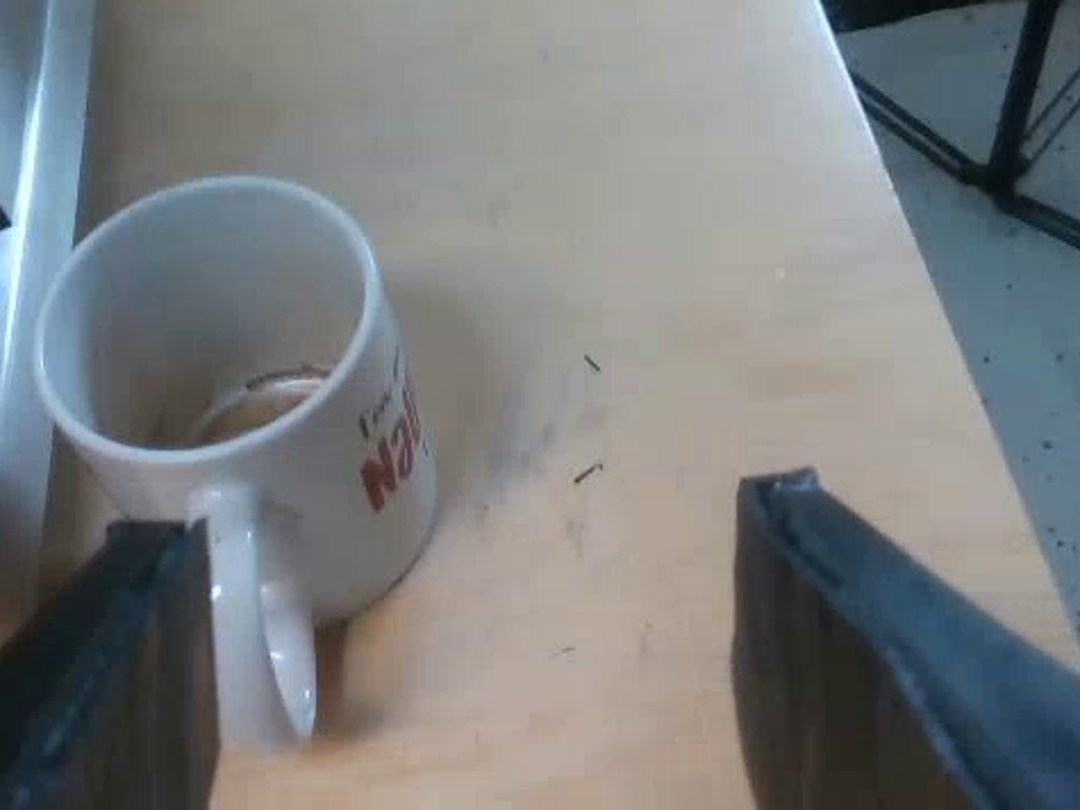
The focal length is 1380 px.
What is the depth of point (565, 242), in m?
0.441
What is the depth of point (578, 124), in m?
0.472
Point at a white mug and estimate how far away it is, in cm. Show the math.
Pixel: (226, 280)
Opposite edges: (141, 200), (358, 607)
Apparent size = √((358 - 141)² + (607 - 200)²) = 461 px
Physical size ≈ 12.0 cm
Distance = focal length · physical size / apparent size = 1380 · 12.0 / 461 = 35.9 cm
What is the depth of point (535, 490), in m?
0.387
